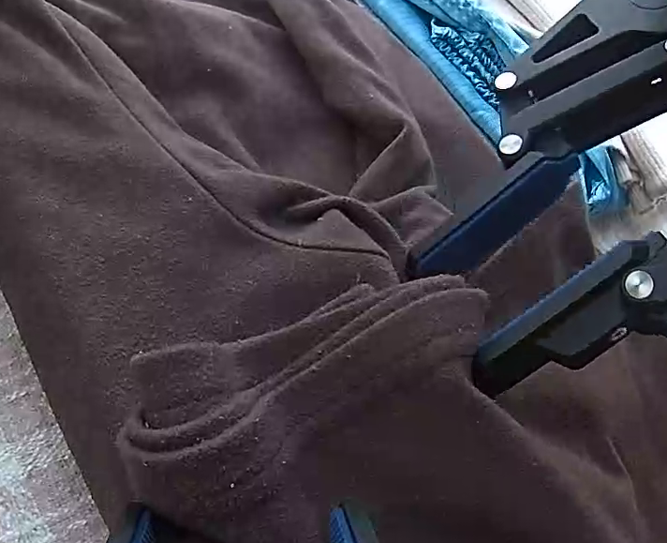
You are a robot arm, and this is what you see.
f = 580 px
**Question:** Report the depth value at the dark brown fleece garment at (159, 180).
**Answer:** 14.8 cm.

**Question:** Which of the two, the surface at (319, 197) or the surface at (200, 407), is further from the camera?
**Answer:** The surface at (319, 197).

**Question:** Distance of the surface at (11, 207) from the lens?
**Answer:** 13.7 cm.

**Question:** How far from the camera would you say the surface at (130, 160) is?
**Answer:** 14.8 cm.

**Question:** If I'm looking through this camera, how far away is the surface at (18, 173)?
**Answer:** 13.9 cm.

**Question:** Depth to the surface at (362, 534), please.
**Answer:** 10.0 cm.

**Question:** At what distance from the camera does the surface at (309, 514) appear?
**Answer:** 11.1 cm.

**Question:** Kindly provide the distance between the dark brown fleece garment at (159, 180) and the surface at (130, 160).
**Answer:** 1.0 cm.

